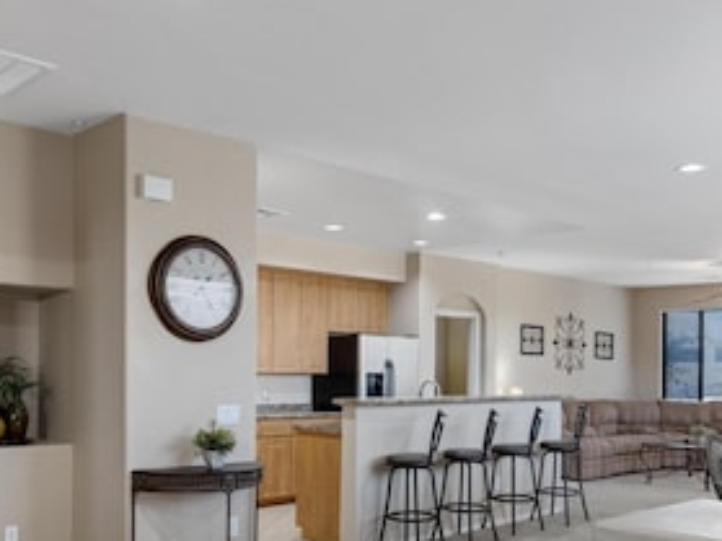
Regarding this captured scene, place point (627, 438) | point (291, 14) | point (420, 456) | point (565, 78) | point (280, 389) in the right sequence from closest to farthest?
point (291, 14)
point (565, 78)
point (420, 456)
point (280, 389)
point (627, 438)

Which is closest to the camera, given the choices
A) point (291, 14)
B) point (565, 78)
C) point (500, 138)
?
point (291, 14)

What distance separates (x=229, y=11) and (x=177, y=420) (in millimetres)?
2222

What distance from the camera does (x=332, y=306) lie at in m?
8.89

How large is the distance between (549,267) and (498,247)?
1.91m

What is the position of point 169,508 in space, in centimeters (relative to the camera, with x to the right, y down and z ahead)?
(-104, 131, 435)

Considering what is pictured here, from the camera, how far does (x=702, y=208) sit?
657cm

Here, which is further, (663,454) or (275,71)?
(663,454)

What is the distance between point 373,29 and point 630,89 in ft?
4.53

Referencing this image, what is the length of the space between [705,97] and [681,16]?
995 millimetres

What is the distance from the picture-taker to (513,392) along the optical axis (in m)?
10.1

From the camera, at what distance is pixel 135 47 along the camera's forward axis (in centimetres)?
359

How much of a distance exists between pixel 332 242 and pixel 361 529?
11.6 feet

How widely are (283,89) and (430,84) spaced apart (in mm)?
706

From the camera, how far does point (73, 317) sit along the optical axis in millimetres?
4736

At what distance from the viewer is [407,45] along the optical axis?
3523 millimetres

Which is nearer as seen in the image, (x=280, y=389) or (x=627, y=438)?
(x=280, y=389)

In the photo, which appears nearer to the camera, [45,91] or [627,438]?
[45,91]

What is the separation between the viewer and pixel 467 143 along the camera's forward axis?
4910 mm

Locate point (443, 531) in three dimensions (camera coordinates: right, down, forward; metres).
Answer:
(0.66, 2.08, 6.18)

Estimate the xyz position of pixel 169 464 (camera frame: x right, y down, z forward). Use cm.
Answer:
(-104, 107, 437)

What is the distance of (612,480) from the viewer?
9.86m

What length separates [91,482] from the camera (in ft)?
14.7
